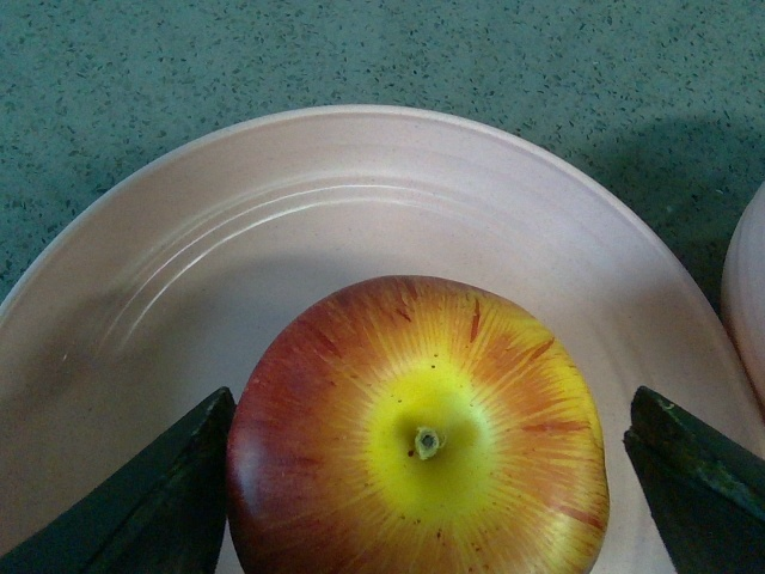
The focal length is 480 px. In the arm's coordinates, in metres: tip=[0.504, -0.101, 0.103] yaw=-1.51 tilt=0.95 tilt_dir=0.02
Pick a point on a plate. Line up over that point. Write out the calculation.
Plate: pixel (155, 304)
Where the gripper would land: (424, 394)
Offset right in the picture ≈ -0.072 m
Offset up in the picture ≈ 0.030 m
Picture right, in the arm's axes = (cos(yaw), sin(yaw)) = (cos(-1.51), sin(-1.51)) = (0.061, -0.998)
Picture up, in the arm's axes = (-sin(yaw), cos(yaw)) = (0.998, 0.061)
Move = offset right * picture right + offset up * picture up = -0.072 * (0.061, -0.998) + 0.030 * (0.998, 0.061) = (0.026, 0.074) m
New position = tip + move = (0.504, -0.101) + (0.026, 0.074) = (0.530, -0.027) m
Length of the move = sqrt(0.026^2 + 0.074^2) = 0.078 m
Lined up before the move (within 0.02 m)? 0.078 >= 0.02, so no
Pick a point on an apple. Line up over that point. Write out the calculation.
Apple: pixel (415, 433)
Where the gripper would land: (424, 394)
Offset right in the picture ≈ -0.006 m
Offset up in the picture ≈ -0.012 m
Picture right, in the arm's axes = (cos(yaw), sin(yaw)) = (cos(-1.51), sin(-1.51)) = (0.061, -0.998)
Picture up, in the arm's axes = (-sin(yaw), cos(yaw)) = (0.998, 0.061)
Move = offset right * picture right + offset up * picture up = -0.006 * (0.061, -0.998) + (-0.012) * (0.998, 0.061) = (-0.012, 0.005) m
New position = tip + move = (0.504, -0.101) + (-0.012, 0.005) = (0.492, -0.096) m
Length of the move = sqrt((-0.012)^2 + 0.005^2) = 0.013 m
Lined up before the move (within 0.02 m)? 0.013 < 0.02, so yes
